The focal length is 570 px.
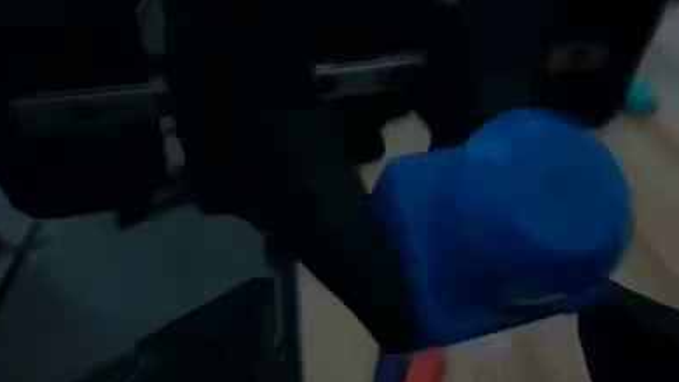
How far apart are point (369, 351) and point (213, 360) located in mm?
468

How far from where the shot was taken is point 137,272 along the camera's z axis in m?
2.280

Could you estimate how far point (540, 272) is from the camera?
0.080 m

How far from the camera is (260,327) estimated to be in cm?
9.6

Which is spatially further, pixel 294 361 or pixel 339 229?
pixel 294 361

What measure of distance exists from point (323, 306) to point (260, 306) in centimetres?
50.6

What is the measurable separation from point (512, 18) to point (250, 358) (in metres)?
0.116

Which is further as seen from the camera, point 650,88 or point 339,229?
point 650,88

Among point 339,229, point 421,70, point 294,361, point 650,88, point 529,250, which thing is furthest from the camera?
point 650,88

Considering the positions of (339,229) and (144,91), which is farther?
(144,91)

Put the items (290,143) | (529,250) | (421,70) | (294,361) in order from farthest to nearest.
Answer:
(294,361) > (421,70) > (290,143) > (529,250)

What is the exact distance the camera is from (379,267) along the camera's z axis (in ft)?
0.313

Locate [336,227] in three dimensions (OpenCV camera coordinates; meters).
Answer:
(0.000, 0.007, 0.104)

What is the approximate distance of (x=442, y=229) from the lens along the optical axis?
0.087 m

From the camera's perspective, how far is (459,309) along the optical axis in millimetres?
89

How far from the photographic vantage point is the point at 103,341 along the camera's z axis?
2050mm

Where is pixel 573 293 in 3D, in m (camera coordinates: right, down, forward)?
(0.036, 0.016, 0.084)

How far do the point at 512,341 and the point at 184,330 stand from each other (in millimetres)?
439

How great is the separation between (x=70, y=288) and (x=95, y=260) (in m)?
0.150

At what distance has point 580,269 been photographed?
0.262 feet

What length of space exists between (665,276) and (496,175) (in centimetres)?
45.2

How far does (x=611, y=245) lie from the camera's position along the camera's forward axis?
0.080 metres

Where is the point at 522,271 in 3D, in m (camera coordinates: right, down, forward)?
(0.026, 0.012, 0.080)
